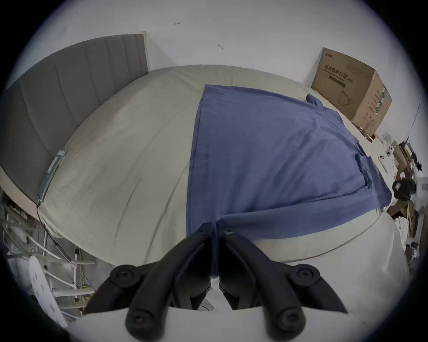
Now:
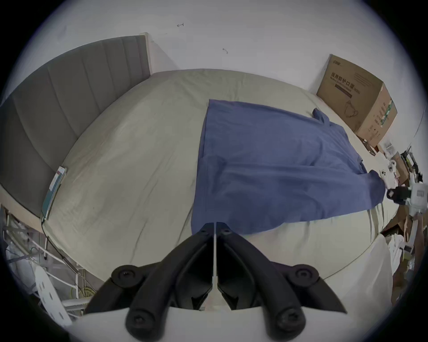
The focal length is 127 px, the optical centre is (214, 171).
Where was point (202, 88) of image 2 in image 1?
[198, 78]
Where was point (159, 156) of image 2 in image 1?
[157, 128]
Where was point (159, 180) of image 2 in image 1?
[156, 145]
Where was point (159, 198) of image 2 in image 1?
[155, 160]
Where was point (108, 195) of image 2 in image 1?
[104, 164]
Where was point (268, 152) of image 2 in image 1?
[263, 123]
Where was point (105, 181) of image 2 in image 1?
[103, 153]
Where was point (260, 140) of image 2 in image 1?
[254, 115]
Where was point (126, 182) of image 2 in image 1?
[123, 151]
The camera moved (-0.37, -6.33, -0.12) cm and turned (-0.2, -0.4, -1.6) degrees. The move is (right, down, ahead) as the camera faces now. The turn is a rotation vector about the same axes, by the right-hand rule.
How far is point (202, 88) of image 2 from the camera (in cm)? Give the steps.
In image 1: (198, 78)
Lens distortion: too large to triangulate
Depth by eye ≈ 45.5 cm
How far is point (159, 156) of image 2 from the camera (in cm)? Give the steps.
In image 1: (157, 128)
Lens distortion: too large to triangulate
Depth by eye ≈ 23.7 cm
